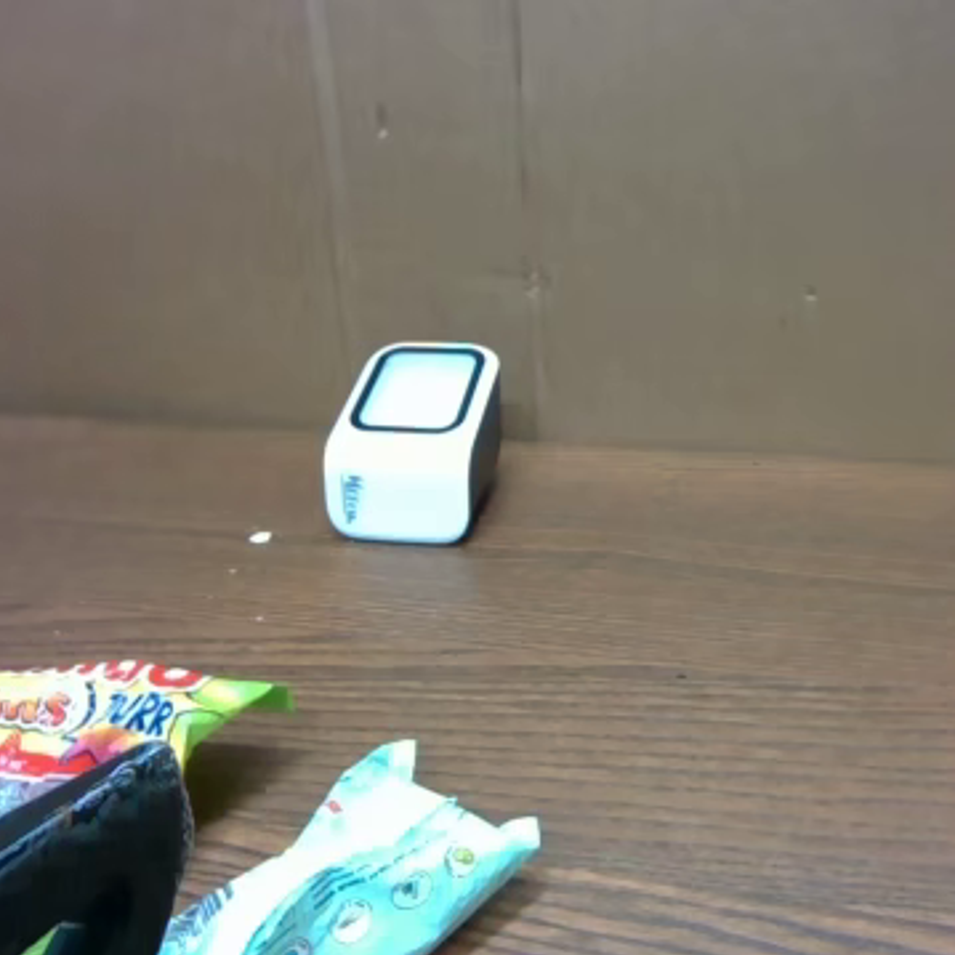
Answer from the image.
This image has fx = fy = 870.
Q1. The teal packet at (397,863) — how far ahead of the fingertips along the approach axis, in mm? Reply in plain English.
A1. Ignoring sideways offset, the teal packet at (397,863) is ahead of the fingertips along the approach axis by 117mm.

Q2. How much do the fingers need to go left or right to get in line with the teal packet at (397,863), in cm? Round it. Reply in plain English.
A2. The horizontal offset in the image from the tool tip to the teal packet at (397,863) is 6cm left.

